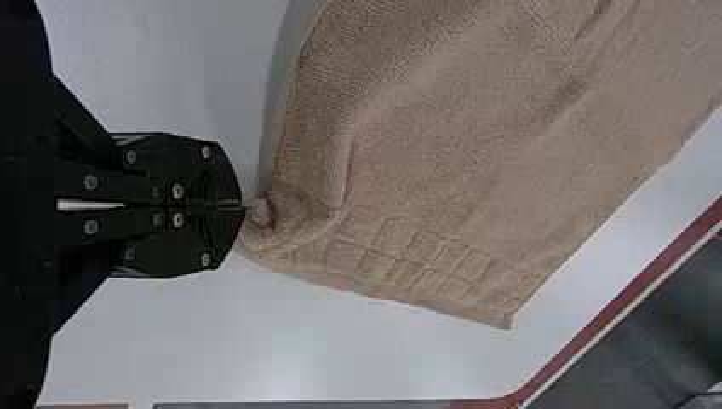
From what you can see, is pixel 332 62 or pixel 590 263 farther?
pixel 590 263

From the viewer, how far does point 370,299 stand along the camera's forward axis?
30.6 centimetres

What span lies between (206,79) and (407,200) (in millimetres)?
143

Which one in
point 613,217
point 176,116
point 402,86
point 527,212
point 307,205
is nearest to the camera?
point 176,116

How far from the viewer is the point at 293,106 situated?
0.197m

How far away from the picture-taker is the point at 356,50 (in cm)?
18.9

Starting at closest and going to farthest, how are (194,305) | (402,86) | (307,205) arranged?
(402,86), (307,205), (194,305)

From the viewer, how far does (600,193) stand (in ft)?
1.044

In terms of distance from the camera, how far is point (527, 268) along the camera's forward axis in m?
0.345

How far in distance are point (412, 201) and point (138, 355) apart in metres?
0.224

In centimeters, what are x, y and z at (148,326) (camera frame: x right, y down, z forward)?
(-14.8, 8.4, 25.0)

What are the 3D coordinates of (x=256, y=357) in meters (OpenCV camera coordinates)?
(-0.090, 0.126, 0.302)

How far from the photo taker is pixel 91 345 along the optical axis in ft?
0.799

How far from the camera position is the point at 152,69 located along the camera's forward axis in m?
0.168

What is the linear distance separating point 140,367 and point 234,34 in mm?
245

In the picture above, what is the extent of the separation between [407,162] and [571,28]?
125 millimetres

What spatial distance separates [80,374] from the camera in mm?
254

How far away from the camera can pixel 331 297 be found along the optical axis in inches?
11.42

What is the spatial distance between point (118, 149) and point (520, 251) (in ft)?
1.001

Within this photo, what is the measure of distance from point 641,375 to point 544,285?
432.4cm

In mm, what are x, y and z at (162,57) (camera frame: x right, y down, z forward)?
(-93, -66, 167)

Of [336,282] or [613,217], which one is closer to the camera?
[336,282]

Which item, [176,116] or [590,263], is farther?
[590,263]
